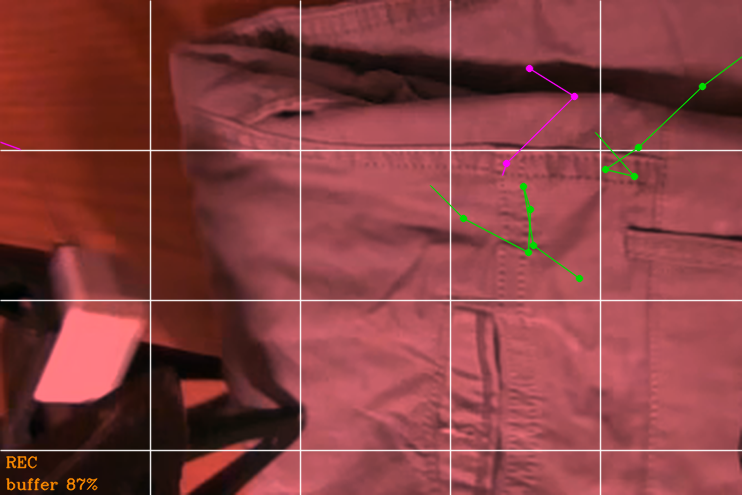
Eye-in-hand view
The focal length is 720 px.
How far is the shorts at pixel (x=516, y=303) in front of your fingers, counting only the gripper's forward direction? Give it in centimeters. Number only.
15.2

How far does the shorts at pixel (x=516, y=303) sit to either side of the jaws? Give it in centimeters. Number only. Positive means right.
1.8

